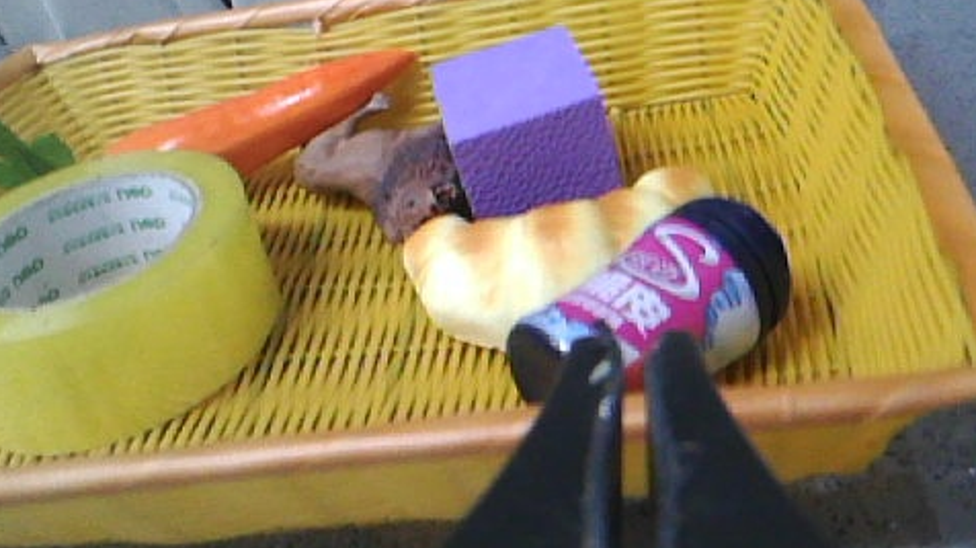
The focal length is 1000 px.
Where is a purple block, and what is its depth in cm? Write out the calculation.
Position in the image: (525, 124)
Edges: (452, 149), (601, 103)
Apparent span = √((601 - 452)² + (149 - 103)²) = 156 px
Real span ≈ 5.7 cm
Distance from the camera = focal length × real span / apparent span = 1000 × 5.7 / 156 = 36.5 cm
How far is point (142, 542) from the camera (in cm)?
30.9
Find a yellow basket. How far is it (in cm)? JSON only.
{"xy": [745, 66], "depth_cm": 45.5}
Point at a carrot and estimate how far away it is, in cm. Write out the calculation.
Position in the image: (249, 128)
Edges: (257, 91), (279, 155)
Apparent span = √((279 - 257)² + (155 - 91)²) = 68 px
Real span ≈ 3.0 cm
Distance from the camera = focal length × real span / apparent span = 1000 × 3.0 / 68 = 44.1 cm
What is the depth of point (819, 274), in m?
0.339
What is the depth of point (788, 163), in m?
0.402
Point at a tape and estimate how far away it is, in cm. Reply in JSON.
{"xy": [115, 292], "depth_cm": 32.6}
